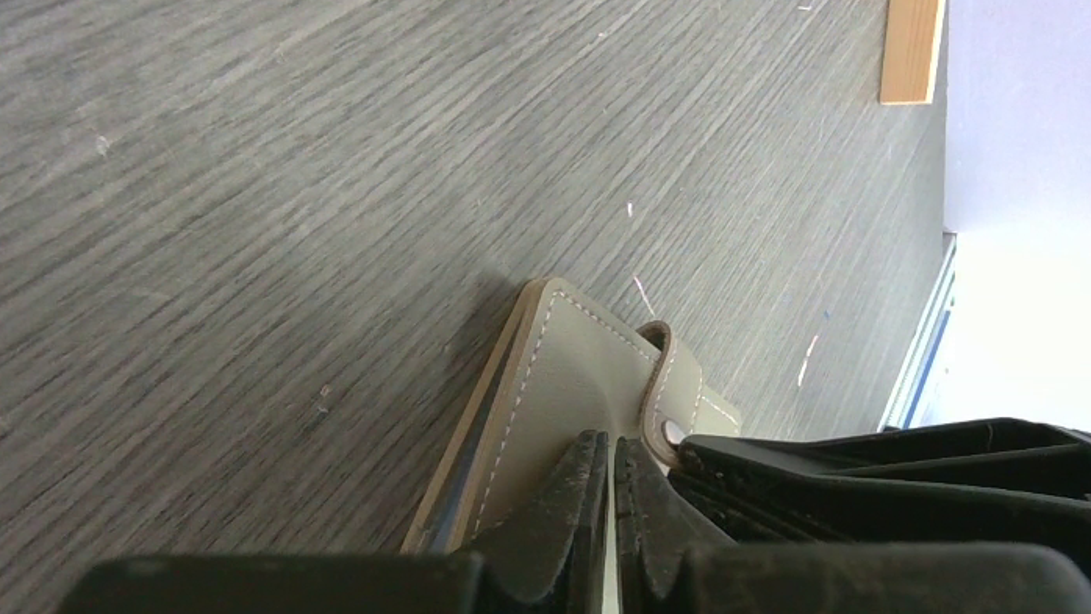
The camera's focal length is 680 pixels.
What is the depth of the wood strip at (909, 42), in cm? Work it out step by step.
True size: about 2.5 cm
Opposite edges: (885, 40), (939, 46)
Apparent size = sqrt((939 - 885)^2 + (46 - 40)^2) = 54 px
Depth = focal length * true size / apparent size = 680 * 2.5 / 54 = 31.5 cm
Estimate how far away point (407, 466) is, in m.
0.128
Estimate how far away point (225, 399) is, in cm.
9.8
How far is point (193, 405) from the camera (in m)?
0.094
